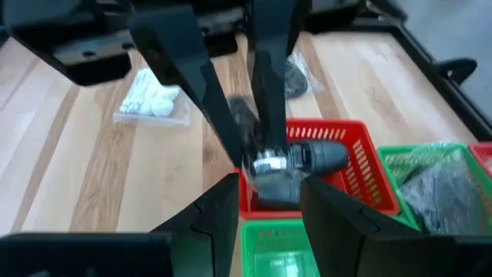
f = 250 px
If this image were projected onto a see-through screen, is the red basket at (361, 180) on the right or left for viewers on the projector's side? right
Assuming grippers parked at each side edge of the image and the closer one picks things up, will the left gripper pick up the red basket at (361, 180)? no
